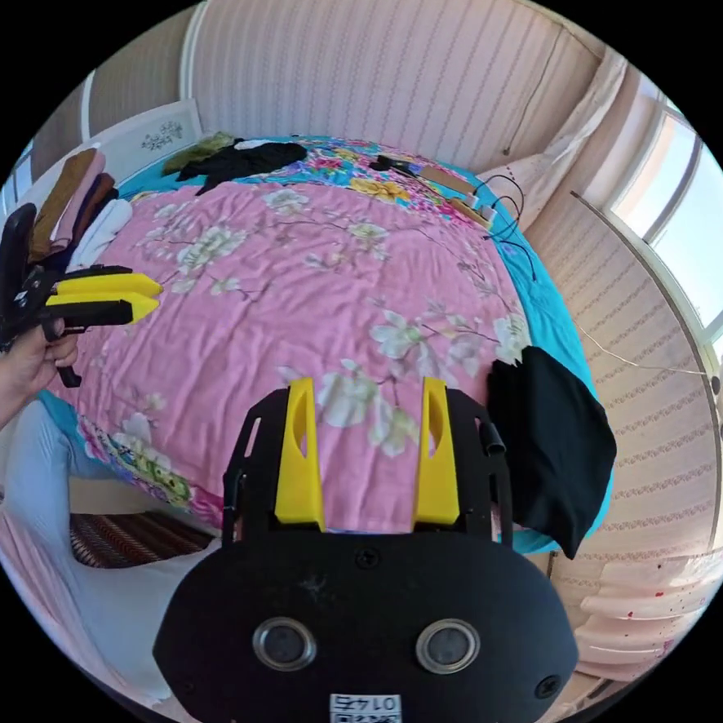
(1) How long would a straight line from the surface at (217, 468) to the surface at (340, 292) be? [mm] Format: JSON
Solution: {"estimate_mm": 295}
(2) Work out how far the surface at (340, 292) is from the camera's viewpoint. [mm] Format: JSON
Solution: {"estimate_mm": 352}
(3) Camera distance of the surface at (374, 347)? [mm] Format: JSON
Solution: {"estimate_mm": 310}
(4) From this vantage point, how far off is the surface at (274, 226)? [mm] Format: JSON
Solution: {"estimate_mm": 421}
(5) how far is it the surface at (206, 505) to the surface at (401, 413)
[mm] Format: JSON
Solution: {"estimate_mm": 250}
